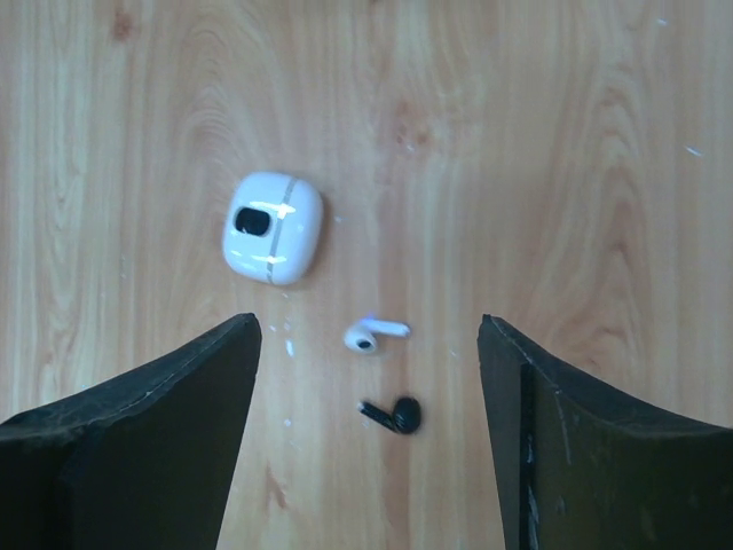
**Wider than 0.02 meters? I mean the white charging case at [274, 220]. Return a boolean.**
true

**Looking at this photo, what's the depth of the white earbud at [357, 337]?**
0.237 meters

